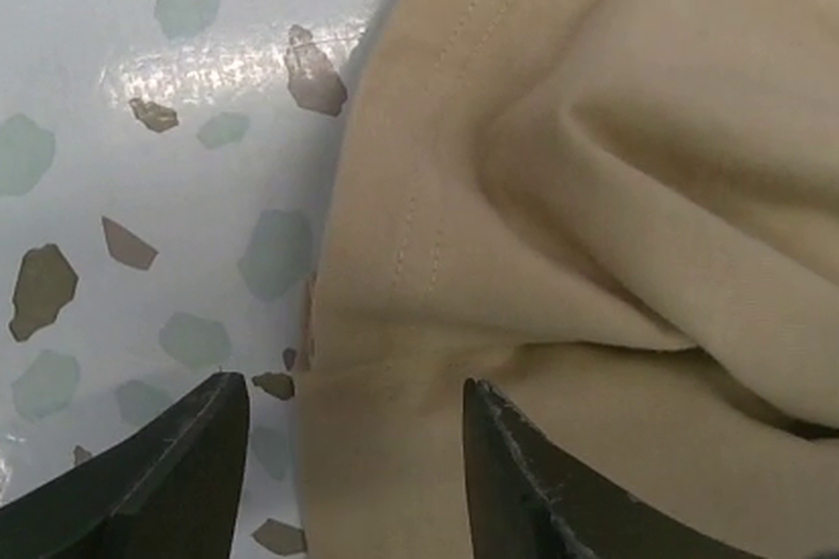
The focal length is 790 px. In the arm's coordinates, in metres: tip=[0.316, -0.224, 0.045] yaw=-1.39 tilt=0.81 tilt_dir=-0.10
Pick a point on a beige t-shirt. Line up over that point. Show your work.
Beige t-shirt: at (712, 137)
Where the gripper would land: (319, 363)
Offset right in the image ≈ 0.086 m
Offset up in the image ≈ 0.051 m
Image right, in the arm's axes = (cos(yaw), sin(yaw)) = (cos(-1.39), sin(-1.39)) = (0.180, -0.984)
Image up, in the arm's axes = (-sin(yaw), cos(yaw)) = (0.984, 0.180)
Move = offset right × image right + offset up × image up = 0.086 × (0.180, -0.984) + 0.051 × (0.984, 0.180) = (0.066, -0.075) m
New position = tip + move = (0.316, -0.224) + (0.066, -0.075) = (0.382, -0.299) m
Distance to move = √(0.066² + (-0.075)²) = 0.100 m
Lined up already (within 0.02 m)? 0.100 ≥ 0.02, so no
